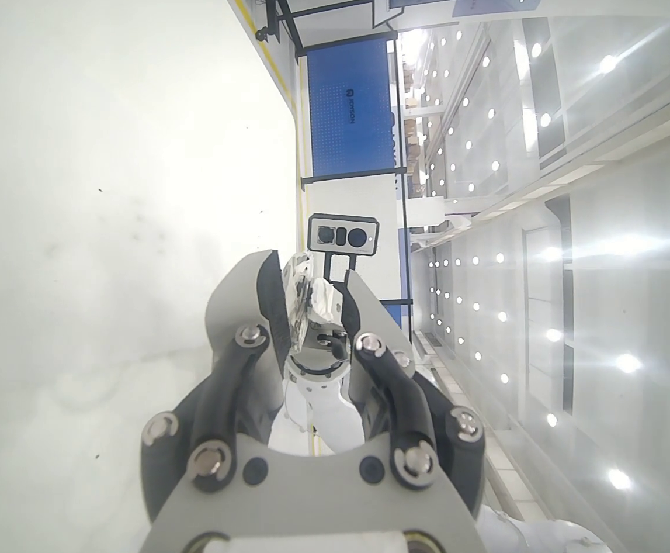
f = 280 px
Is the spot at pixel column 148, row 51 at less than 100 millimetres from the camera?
no
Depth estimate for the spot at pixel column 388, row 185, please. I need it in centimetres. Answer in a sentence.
The range from the camera to the spot at pixel column 388, row 185 is 291.3 centimetres.
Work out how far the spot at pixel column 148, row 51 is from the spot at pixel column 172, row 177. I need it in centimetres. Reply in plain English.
Straight-line distance, the spot at pixel column 148, row 51 to the spot at pixel column 172, row 177: 10.7 centimetres.
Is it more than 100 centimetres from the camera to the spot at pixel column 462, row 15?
yes
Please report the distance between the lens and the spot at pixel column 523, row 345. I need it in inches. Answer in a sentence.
The spot at pixel column 523, row 345 has a depth from the camera of 188.0 inches.
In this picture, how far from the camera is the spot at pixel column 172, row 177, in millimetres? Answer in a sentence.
The estimated depth of the spot at pixel column 172, row 177 from the camera is 258 millimetres.
